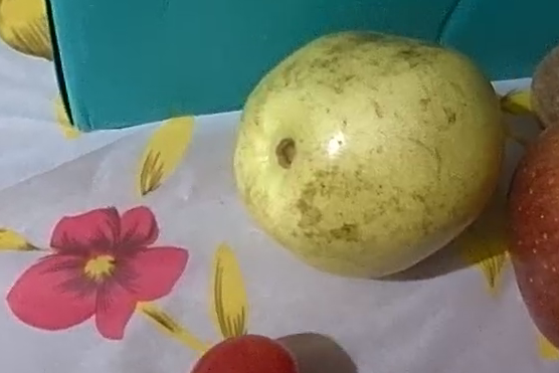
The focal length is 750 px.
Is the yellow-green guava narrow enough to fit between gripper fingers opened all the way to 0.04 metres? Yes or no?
No
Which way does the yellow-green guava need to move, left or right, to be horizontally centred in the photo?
left
